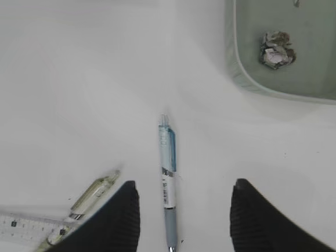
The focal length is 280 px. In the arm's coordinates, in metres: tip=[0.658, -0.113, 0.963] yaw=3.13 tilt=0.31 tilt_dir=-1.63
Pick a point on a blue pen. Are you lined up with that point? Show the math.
Blue pen: pixel (167, 183)
Where the gripper would land: (178, 133)
Error right in the picture ≈ -0.011 m
Error up in the picture ≈ -0.049 m
Picture right, in the arm's axes = (cos(yaw), sin(yaw)) = (cos(3.13), sin(3.13)) = (-1.000, 0.012)
Picture up, in the arm's axes = (-sin(yaw), cos(yaw)) = (-0.012, -1.000)
Move = error right × picture right + error up × picture up = -0.011 × (-1.000, 0.012) + (-0.049) × (-0.012, -1.000) = (0.012, 0.049) m
Target = tip + move = (0.658, -0.113) + (0.012, 0.049) = (0.670, -0.064) m
Length of the move = √(0.012² + 0.049²) = 0.050 m
Lined up (within 0.02 m)? 0.050 ≥ 0.02, so no
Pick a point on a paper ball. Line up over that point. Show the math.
Paper ball: pixel (277, 50)
Where the gripper would land: (178, 133)
Error right in the picture ≈ 0.093 m
Error up in the picture ≈ 0.081 m
Picture right, in the arm's axes = (cos(yaw), sin(yaw)) = (cos(3.13), sin(3.13)) = (-1.000, 0.012)
Picture up, in the arm's axes = (-sin(yaw), cos(yaw)) = (-0.012, -1.000)
Move = error right × picture right + error up × picture up = 0.093 × (-1.000, 0.012) + 0.081 × (-0.012, -1.000) = (-0.094, -0.080) m
Target = tip + move = (0.658, -0.113) + (-0.094, -0.080) = (0.564, -0.193) m
Length of the move = √((-0.094)² + (-0.080)²) = 0.123 m
Already lined up (within 0.02 m)? 0.123 ≥ 0.02, so no
